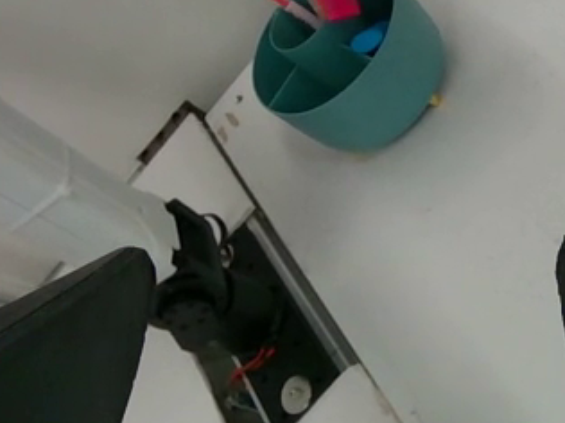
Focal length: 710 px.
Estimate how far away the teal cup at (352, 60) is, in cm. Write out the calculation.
Physical span ≈ 13.4 cm
Edge pixels: (290, 123), (413, 0)
Span in pixels = √((413 − 290)² + (123 − 0)²) = 174 px
Distance from the camera = focal length × physical span ÷ span in pixels = 710 × 13.4 ÷ 174 = 54.7 cm
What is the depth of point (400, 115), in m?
0.566
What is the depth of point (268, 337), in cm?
59.0
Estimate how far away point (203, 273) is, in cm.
51.0
